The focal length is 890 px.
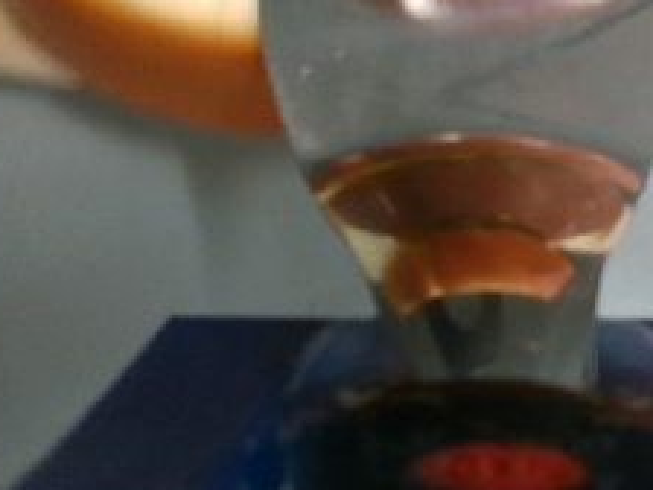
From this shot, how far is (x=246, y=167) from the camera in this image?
122 mm

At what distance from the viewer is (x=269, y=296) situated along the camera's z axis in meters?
0.120

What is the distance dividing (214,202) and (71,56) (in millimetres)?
26

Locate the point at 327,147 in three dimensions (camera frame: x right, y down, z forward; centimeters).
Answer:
(0.0, -1.1, 9.9)

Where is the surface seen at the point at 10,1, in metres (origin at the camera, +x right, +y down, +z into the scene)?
(-0.037, -0.029, 0.109)

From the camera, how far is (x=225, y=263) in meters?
0.120

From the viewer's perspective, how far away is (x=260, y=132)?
10.8 centimetres

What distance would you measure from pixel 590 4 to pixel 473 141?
0.020 meters

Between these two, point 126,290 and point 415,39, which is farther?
point 126,290

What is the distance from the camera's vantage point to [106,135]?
0.122 metres

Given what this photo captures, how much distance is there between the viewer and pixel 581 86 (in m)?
0.096

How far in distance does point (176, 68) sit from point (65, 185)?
0.029 m

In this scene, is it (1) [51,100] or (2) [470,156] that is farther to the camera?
(1) [51,100]

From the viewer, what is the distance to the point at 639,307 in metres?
0.124

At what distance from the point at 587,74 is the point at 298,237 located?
4.5cm

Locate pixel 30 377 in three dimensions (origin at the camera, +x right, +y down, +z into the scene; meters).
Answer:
(-0.037, 0.017, 0.116)

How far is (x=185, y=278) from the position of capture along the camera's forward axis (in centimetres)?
12.0

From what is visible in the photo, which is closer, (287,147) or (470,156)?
(470,156)

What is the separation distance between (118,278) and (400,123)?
4.5cm

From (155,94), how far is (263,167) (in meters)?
0.021

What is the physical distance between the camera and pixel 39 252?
11.9cm
